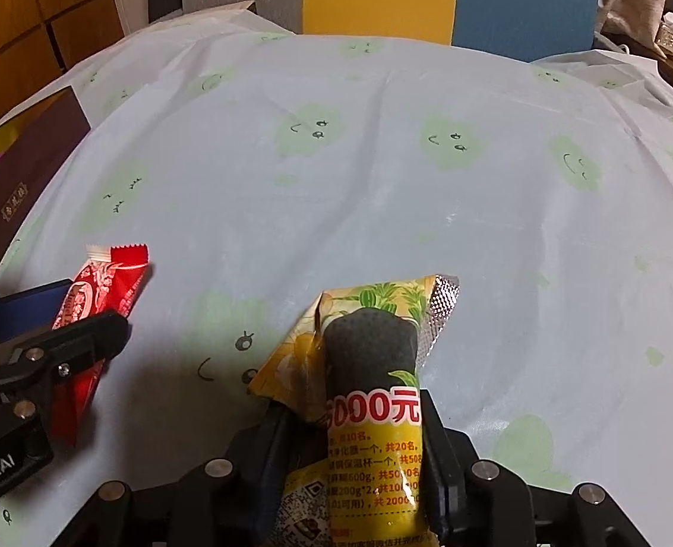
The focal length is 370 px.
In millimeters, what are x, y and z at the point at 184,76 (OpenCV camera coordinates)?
(-157, -206, 316)

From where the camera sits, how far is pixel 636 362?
12.3 centimetres

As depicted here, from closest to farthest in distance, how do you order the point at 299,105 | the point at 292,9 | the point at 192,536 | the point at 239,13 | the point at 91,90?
the point at 192,536 < the point at 299,105 < the point at 91,90 < the point at 239,13 < the point at 292,9

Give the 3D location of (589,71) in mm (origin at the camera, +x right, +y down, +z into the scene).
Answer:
(517, -438, 541)

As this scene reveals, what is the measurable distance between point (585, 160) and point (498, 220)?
4.91 inches

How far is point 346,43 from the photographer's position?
349mm

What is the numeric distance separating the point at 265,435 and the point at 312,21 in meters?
0.979

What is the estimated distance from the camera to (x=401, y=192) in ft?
0.627

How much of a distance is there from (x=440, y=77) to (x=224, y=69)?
0.206m

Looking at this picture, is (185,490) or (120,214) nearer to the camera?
(185,490)

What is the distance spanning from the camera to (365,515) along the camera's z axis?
0.242 ft

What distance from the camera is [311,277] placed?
0.155m

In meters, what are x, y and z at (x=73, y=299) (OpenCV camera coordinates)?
(-0.115, 0.009, 0.130)

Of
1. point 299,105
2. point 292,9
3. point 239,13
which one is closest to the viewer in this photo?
point 299,105

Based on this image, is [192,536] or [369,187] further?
[369,187]

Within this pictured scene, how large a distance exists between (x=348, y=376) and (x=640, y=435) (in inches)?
5.10

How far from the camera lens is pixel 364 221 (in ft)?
0.579

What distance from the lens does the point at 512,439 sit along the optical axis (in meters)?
0.109

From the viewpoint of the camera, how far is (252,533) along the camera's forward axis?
0.200ft

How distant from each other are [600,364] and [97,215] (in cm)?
28.2

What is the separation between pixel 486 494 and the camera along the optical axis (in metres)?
0.065

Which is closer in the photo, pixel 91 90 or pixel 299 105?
pixel 299 105

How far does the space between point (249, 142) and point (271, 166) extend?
36mm
